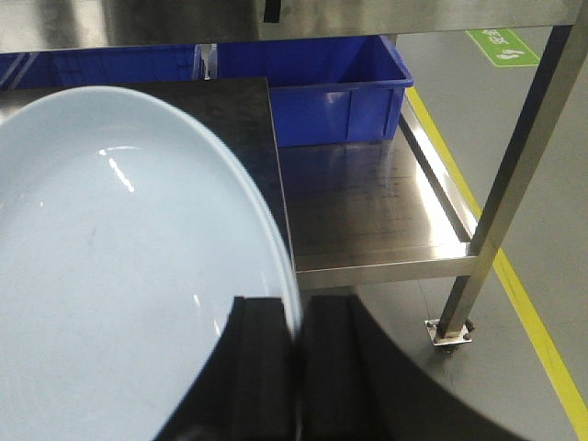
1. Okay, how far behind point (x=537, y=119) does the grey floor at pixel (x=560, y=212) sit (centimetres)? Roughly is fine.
Depth difference is 82 centimetres.
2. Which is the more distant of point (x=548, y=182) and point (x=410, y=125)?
My answer is point (x=548, y=182).
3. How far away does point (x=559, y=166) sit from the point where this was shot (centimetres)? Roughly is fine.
168 centimetres from the camera.
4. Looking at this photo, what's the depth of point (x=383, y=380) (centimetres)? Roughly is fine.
Around 8 centimetres.
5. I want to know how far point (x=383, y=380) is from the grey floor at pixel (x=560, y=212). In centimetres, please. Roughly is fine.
The distance is about 165 centimetres.
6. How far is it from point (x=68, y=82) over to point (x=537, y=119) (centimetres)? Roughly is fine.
About 102 centimetres.
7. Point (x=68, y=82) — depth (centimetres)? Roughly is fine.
112 centimetres, roughly.
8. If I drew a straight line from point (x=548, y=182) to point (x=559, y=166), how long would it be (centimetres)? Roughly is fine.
The distance is about 11 centimetres.
